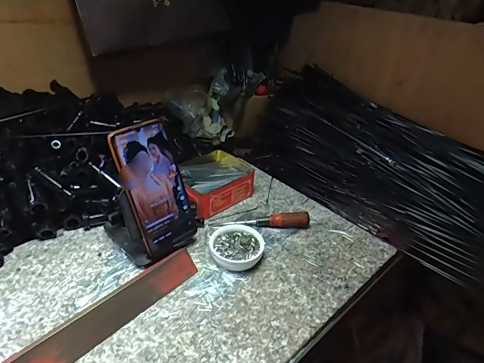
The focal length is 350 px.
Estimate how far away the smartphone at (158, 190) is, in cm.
45.3
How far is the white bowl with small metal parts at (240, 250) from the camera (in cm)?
47.7
